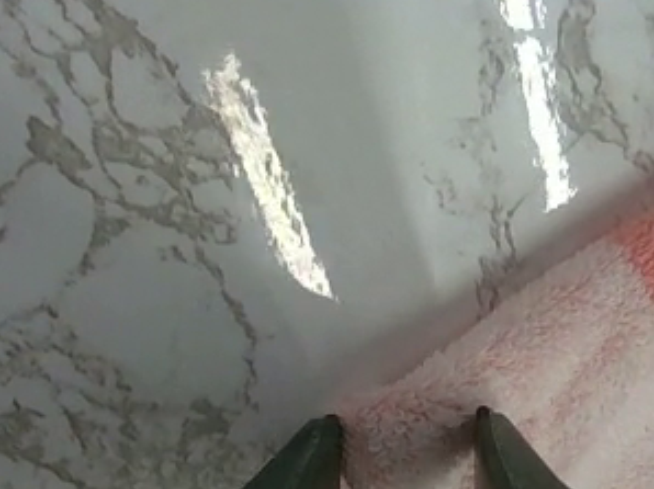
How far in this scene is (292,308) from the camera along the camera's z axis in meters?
0.142

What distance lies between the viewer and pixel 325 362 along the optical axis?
0.482 ft

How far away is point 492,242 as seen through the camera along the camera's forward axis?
0.156 m

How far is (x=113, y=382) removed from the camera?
132mm

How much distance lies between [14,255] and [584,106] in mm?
100

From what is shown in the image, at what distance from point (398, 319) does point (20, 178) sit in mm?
65

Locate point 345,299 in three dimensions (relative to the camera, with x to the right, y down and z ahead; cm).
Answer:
(0.3, 0.9, 14.6)

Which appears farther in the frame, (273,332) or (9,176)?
(273,332)

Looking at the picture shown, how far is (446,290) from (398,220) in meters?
0.017

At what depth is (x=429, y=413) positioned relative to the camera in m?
0.147

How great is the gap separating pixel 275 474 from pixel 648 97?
10.4cm

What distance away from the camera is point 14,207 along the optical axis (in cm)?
12.0

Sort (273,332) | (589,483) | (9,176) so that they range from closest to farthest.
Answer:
(9,176) → (273,332) → (589,483)

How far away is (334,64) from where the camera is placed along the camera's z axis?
13.4cm

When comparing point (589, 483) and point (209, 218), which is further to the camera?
point (589, 483)

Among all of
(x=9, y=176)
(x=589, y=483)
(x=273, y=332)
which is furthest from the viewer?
(x=589, y=483)

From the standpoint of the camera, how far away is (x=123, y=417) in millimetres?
134

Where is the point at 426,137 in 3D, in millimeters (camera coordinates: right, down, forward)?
(17, -18, 144)

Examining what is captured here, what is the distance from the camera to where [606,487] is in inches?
6.68

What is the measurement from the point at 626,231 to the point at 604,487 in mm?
53

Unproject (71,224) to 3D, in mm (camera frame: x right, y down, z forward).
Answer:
(-35, -2, 124)

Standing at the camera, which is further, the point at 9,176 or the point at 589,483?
the point at 589,483

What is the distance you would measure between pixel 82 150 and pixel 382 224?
4.9cm
